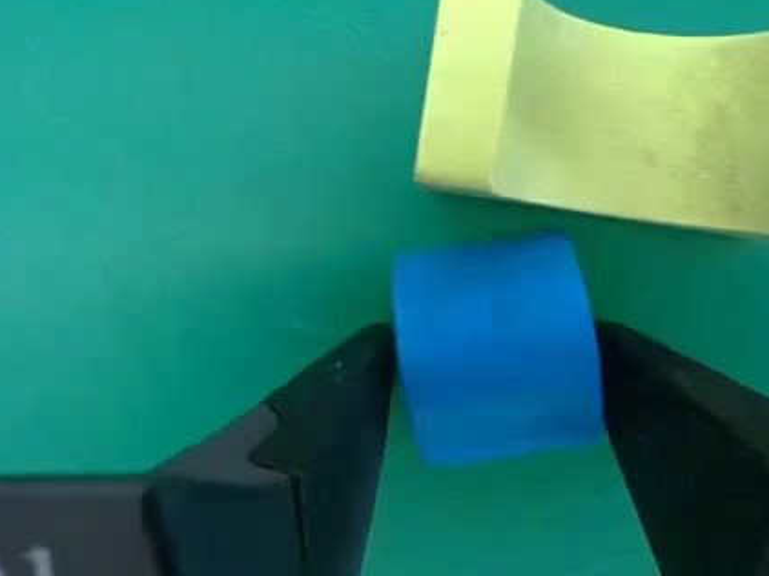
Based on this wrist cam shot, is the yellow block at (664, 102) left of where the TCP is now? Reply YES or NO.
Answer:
NO.
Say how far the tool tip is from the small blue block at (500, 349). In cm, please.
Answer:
Around 2.8 cm.
